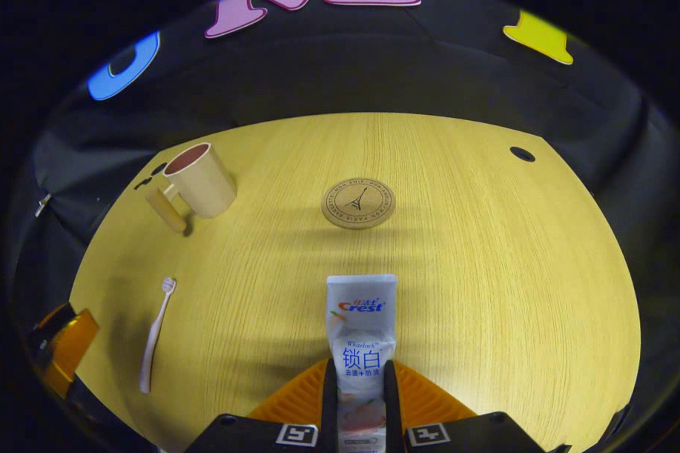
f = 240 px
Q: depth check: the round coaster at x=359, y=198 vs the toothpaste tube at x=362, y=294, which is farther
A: The round coaster
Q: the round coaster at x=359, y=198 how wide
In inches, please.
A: 3.6in
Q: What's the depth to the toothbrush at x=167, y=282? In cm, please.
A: 23.2cm
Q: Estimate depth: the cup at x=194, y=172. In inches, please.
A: 8.8in
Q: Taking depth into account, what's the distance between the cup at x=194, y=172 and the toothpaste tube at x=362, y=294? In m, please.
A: 0.265m
